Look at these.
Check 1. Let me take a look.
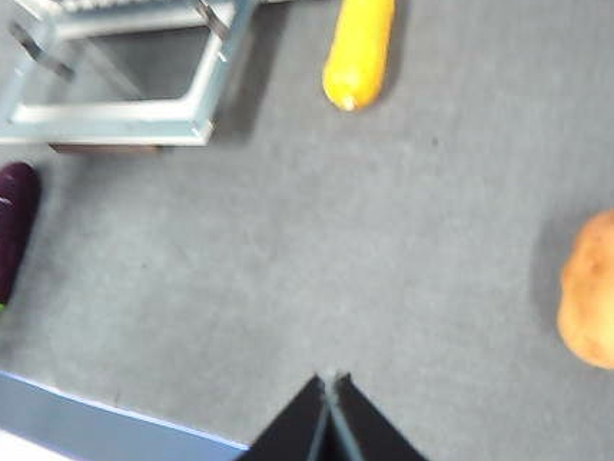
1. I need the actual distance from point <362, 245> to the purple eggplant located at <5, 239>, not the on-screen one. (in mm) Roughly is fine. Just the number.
366
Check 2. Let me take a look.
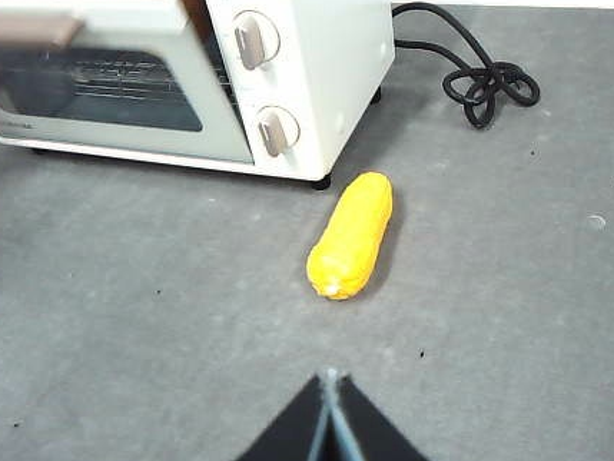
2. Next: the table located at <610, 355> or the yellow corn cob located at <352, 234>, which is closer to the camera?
table
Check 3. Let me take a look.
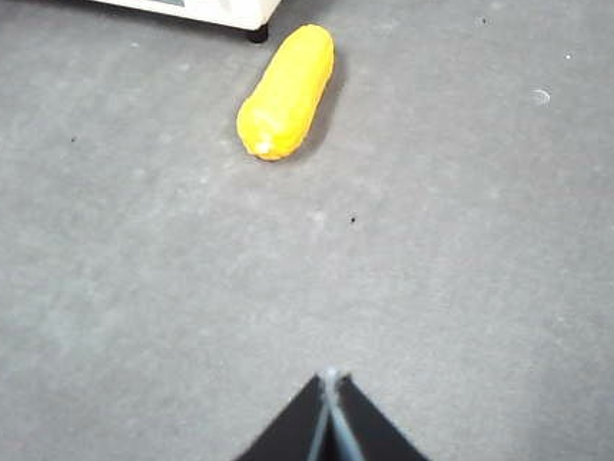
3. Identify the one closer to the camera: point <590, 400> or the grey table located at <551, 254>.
point <590, 400>
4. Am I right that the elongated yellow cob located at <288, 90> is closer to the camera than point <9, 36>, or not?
Yes
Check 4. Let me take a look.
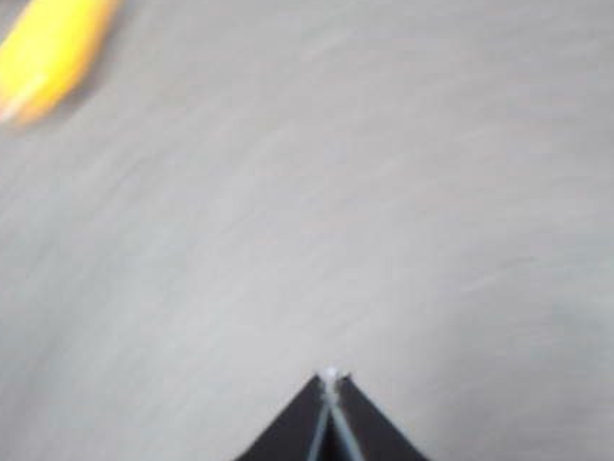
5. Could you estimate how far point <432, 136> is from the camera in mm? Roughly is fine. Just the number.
451
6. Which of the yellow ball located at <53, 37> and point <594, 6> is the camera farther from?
point <594, 6>
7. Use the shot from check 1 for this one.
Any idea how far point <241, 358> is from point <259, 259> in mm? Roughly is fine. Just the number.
81
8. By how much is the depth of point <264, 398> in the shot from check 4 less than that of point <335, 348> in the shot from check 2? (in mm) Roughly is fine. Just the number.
109
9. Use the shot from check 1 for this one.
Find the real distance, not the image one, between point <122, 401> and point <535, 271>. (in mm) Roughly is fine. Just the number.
343
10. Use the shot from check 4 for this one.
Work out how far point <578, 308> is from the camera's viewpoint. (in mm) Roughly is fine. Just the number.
375
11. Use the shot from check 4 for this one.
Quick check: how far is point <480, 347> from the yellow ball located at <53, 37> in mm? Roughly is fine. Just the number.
322
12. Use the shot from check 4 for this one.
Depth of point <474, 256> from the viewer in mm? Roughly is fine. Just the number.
392
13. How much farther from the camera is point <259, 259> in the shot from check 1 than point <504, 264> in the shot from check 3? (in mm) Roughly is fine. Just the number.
141
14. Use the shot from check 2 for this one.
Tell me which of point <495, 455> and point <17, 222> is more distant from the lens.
point <17, 222>
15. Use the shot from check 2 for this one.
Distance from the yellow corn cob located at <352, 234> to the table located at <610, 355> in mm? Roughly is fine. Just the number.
188
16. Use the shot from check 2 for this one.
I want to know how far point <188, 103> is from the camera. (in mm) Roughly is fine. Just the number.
536
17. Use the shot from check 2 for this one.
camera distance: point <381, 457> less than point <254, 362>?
Yes
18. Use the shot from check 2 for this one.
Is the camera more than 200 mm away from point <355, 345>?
Yes
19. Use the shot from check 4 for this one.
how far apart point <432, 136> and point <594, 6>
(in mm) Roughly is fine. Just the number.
234
